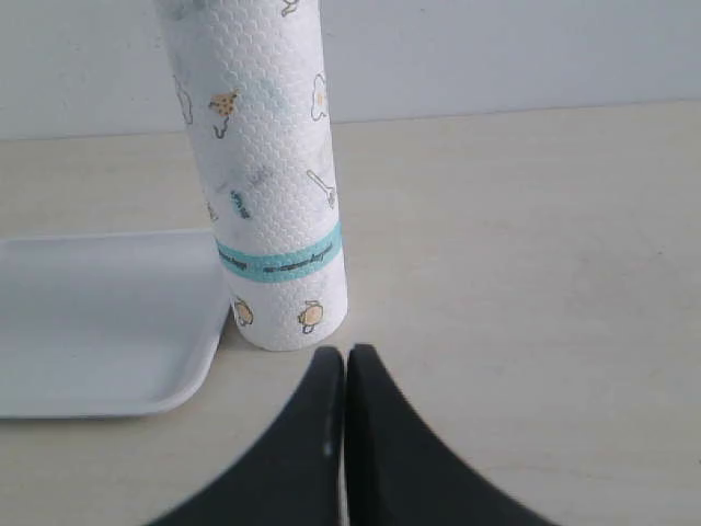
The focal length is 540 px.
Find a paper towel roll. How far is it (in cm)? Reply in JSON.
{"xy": [246, 57], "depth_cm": 25.7}
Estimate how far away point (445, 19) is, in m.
0.601
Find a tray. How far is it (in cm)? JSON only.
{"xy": [113, 318], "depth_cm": 40.7}
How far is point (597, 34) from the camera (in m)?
0.599
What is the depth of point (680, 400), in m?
0.302
